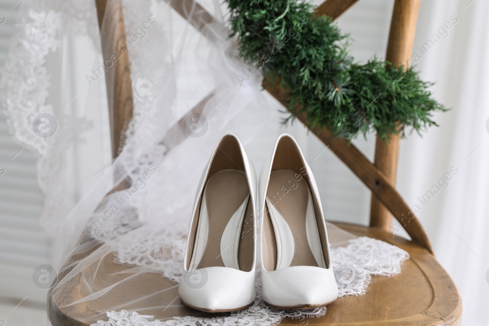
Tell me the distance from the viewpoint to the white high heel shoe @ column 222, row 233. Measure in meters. Close to 0.625 m.
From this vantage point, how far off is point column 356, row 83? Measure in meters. Estimated at 0.662 m.
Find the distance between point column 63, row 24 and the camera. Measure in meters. Estimated at 0.692 m.
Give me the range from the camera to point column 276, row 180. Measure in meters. That's 0.667 m.
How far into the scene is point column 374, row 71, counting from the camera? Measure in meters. Approximately 0.666 m.
